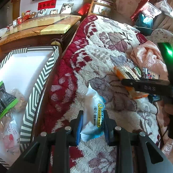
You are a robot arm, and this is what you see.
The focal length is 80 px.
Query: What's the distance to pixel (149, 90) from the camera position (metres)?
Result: Maybe 0.108 m.
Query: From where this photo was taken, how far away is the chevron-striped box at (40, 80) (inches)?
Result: Approximately 5.7 in.
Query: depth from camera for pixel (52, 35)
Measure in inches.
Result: The camera is 15.9 in from pixel (52, 35).
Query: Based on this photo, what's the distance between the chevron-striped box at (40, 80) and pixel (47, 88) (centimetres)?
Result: ~4.1 cm
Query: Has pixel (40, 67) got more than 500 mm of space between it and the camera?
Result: no
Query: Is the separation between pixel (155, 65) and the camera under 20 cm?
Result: no
